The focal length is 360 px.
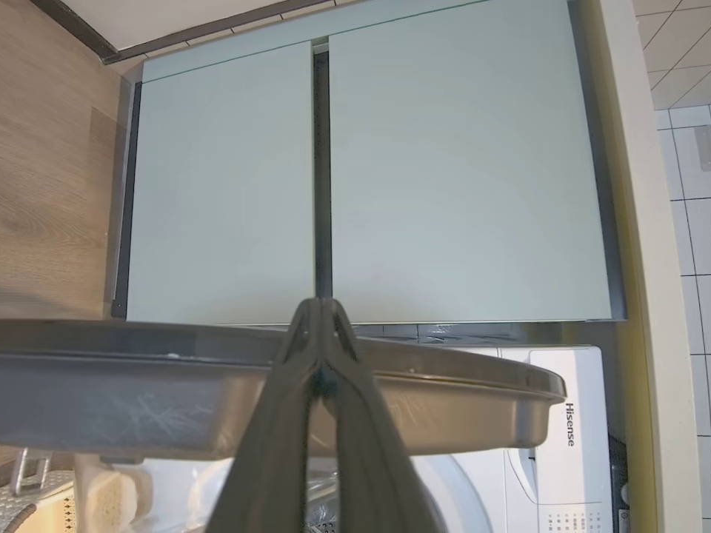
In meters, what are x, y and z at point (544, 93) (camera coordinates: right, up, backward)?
(0.271, 0.248, -0.529)

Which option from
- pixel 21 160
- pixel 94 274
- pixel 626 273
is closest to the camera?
pixel 626 273

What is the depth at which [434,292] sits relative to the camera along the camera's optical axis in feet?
1.722

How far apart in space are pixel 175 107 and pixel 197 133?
0.092 meters

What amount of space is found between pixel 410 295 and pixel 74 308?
61.7 centimetres

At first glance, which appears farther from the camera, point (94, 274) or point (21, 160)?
point (94, 274)

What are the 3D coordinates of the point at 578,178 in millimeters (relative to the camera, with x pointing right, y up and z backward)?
(299, 119, -502)

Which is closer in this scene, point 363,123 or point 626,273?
point 626,273

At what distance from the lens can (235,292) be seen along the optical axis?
597 mm

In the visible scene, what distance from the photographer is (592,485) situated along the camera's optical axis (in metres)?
0.460

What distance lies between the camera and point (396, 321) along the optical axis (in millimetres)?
530

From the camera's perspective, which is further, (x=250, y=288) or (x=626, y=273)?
(x=250, y=288)

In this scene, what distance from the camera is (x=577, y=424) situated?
1.559 ft

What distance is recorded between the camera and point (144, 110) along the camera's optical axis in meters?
0.718

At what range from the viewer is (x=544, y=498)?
0.461 m

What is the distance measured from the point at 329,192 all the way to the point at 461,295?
0.259 meters

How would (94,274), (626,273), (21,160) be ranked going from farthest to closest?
(94,274), (21,160), (626,273)

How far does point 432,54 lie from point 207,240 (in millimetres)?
490

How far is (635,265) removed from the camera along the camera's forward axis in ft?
1.477

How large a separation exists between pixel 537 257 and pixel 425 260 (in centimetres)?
14.5

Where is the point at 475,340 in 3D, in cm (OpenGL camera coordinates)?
(16.2, -10.2, -51.0)

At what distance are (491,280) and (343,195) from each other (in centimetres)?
25.3

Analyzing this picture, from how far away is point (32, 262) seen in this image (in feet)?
1.840
